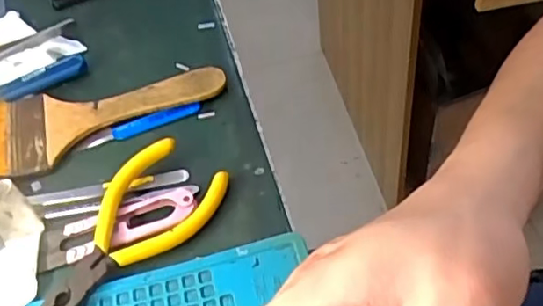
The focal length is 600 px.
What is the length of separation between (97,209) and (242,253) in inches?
3.44

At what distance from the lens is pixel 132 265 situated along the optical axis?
292 mm

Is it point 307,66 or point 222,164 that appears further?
point 307,66

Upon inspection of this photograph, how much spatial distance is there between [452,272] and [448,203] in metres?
0.03

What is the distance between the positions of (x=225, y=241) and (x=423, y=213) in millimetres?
124

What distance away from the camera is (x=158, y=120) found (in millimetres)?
360

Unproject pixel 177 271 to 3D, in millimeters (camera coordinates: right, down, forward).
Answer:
(-45, 57, 290)

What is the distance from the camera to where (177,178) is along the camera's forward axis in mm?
331

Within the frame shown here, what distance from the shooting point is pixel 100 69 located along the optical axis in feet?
1.32

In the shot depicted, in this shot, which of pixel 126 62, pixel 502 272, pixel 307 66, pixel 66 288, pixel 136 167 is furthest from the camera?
pixel 307 66

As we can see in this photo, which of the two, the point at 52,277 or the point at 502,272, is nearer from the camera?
the point at 502,272

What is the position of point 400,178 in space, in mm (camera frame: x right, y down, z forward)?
(240, 47, 1111)

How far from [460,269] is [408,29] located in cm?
77.4

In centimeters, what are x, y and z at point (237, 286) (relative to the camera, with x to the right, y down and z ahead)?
(-1.6, 6.3, 28.1)

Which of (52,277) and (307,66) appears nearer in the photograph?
(52,277)

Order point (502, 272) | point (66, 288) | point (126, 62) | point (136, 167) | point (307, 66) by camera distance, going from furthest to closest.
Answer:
point (307, 66)
point (126, 62)
point (136, 167)
point (66, 288)
point (502, 272)

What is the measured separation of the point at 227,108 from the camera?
35.9 cm

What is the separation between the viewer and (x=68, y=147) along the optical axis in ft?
1.15

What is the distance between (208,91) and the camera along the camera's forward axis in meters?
0.36

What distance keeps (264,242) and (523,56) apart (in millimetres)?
161

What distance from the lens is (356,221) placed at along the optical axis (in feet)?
3.94

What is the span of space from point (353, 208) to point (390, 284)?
1.04 metres

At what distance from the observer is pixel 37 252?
12.00 inches
